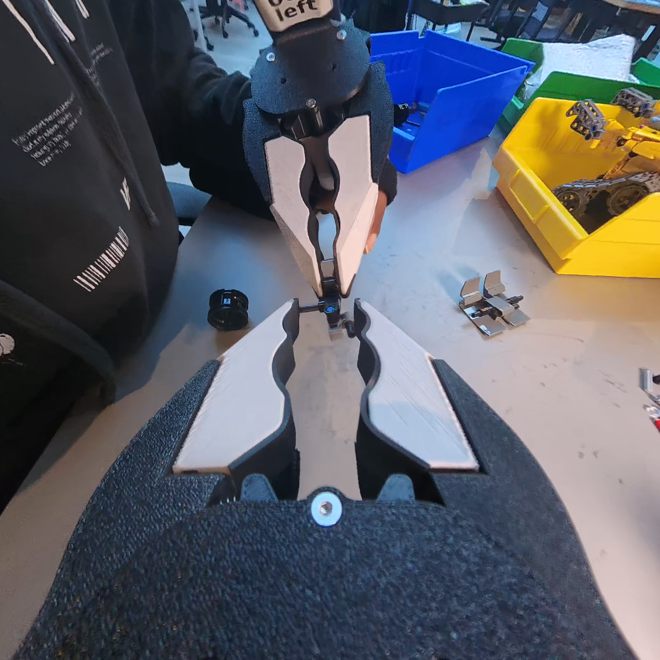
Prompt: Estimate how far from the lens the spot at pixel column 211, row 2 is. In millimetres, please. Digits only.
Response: 3141

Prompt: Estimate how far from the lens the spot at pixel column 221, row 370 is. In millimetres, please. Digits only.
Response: 89

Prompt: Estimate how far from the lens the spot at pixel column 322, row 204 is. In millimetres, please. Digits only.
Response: 226

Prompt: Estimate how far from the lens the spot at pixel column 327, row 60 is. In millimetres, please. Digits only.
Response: 161

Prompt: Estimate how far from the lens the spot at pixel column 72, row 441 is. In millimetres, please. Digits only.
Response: 176

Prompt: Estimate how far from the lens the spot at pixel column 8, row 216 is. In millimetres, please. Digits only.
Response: 131

